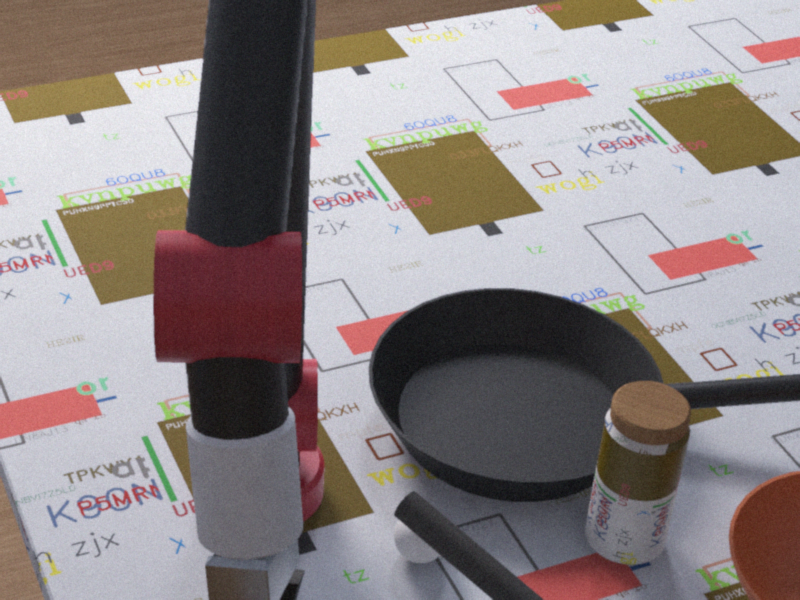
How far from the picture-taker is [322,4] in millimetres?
3693

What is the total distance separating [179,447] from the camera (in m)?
1.284

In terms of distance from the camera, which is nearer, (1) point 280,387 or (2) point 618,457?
(1) point 280,387

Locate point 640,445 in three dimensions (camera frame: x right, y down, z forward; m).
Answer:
(0.169, 0.102, 1.138)

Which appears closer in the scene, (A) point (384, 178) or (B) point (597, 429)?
(B) point (597, 429)

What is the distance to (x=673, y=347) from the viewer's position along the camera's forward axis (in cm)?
142.2

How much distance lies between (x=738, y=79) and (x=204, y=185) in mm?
1105

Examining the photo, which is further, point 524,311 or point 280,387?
point 524,311

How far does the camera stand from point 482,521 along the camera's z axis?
4.066 ft

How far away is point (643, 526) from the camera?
3.874 feet

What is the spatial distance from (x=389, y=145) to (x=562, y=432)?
0.452 metres

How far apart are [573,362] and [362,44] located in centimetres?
58.0

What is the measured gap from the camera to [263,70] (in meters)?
0.836

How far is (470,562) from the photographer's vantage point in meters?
1.054

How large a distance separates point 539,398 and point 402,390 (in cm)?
11.5

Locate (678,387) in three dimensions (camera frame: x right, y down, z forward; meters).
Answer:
(0.225, 0.071, 1.306)

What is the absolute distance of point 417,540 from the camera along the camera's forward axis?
46.31 inches

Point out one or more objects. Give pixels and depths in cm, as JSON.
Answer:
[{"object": "pan", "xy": [521, 389], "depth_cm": 135.9}]
